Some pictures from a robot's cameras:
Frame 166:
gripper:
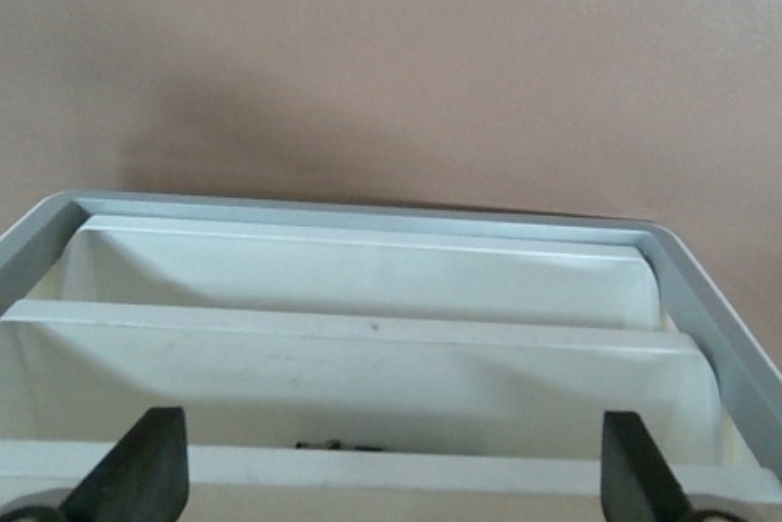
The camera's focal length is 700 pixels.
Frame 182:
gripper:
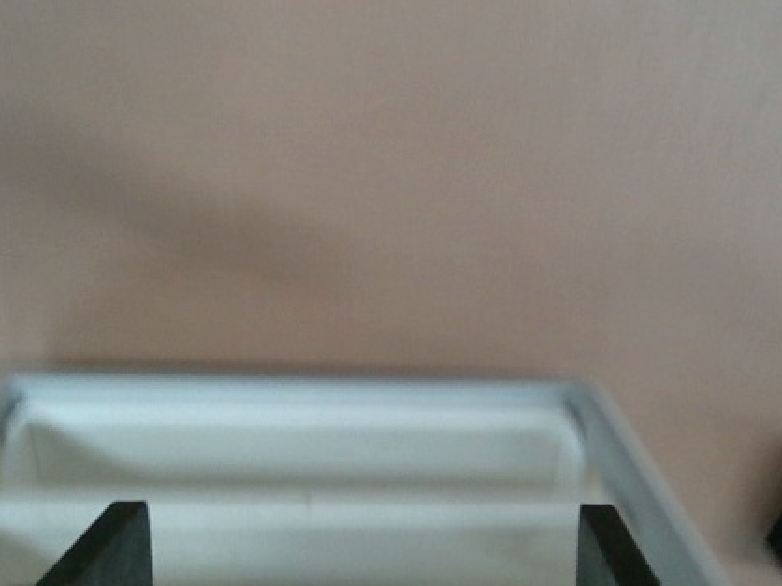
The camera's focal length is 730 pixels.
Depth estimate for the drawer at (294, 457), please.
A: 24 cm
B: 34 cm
B
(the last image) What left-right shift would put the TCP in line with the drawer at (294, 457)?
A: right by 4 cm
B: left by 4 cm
B
